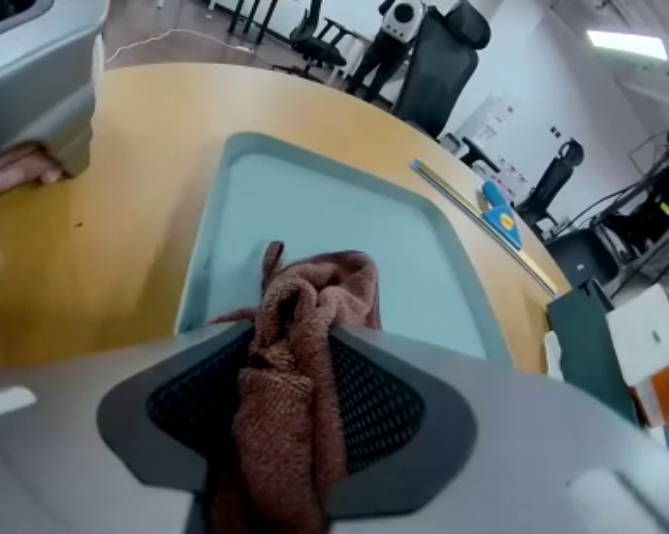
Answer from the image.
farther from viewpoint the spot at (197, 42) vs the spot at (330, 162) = The spot at (197, 42)
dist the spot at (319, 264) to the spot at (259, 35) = 3838 mm
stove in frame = No
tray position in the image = (323, 205)
